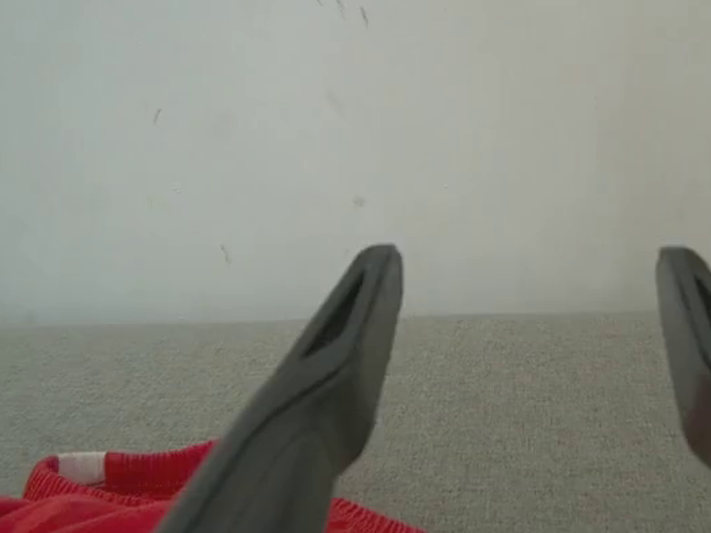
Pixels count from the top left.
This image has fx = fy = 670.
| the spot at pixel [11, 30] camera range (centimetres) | 59.8 |
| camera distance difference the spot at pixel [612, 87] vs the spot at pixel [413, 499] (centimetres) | 16.6 |
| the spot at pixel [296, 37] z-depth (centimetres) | 53.5 |
